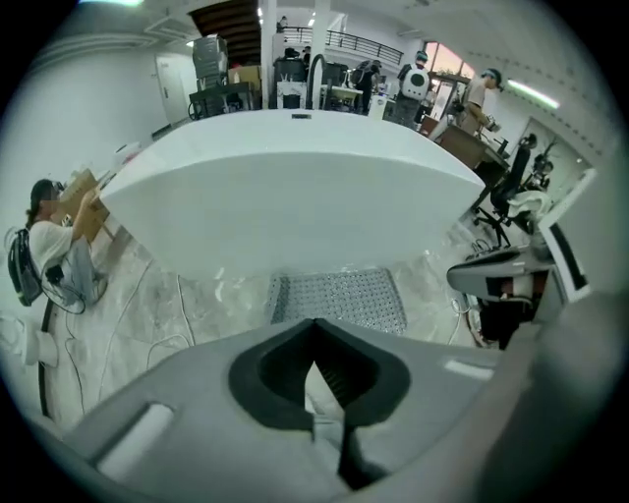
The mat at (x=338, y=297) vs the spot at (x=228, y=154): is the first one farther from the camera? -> yes
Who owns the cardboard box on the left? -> I can't tell from the photo who owns it.
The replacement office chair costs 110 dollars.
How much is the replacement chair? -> The replacement chair costs 110 dollars.
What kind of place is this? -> An indoor workshop or lab
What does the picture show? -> A fisheye view from above a gripper shows a large white surface in a busy workshop, with a textured grey mat, cables on the floor and several people around.
